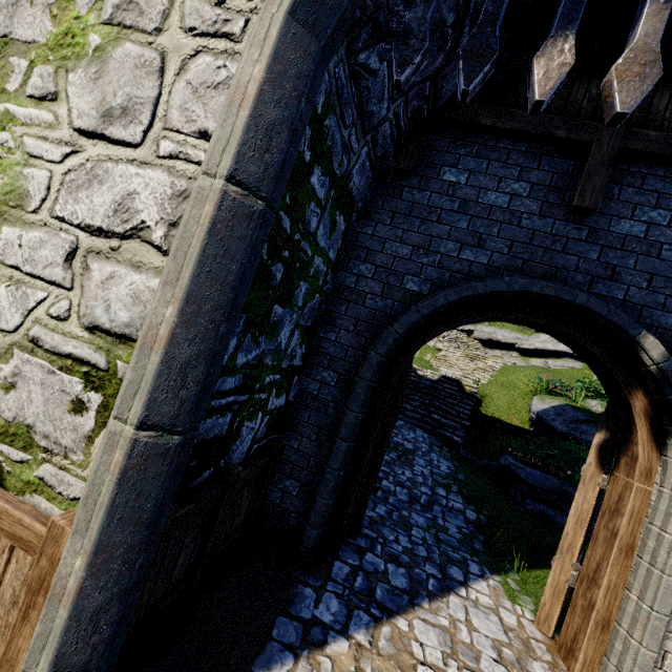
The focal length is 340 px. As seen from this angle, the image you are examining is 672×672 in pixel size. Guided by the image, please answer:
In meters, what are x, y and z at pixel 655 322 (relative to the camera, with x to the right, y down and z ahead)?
(3.47, -0.14, 3.65)

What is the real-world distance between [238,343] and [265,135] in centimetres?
141

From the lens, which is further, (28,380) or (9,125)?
(9,125)

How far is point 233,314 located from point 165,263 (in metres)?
0.56

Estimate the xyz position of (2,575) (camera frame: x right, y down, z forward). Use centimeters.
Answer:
(-187, 134, 188)

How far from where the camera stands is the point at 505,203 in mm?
4094

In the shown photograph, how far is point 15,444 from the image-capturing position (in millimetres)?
2131

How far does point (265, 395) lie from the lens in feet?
11.2

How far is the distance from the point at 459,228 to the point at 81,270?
12.7ft

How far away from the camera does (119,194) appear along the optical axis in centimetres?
215

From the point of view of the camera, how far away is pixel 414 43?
2.48 m

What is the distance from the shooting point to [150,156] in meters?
2.13

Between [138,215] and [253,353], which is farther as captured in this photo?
[253,353]

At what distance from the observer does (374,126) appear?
3451mm

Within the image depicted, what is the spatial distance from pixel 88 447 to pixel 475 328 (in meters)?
26.0

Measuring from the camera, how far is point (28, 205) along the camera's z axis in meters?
2.30

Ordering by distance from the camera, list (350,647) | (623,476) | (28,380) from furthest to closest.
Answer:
(623,476), (350,647), (28,380)

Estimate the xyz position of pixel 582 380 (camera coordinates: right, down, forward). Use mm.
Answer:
(10941, 1983, 14930)

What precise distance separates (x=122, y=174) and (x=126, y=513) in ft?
6.64

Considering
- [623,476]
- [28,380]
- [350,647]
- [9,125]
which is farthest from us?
[623,476]

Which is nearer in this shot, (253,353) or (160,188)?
(160,188)

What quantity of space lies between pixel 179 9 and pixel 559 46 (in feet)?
8.33

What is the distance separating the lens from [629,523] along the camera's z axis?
140 inches
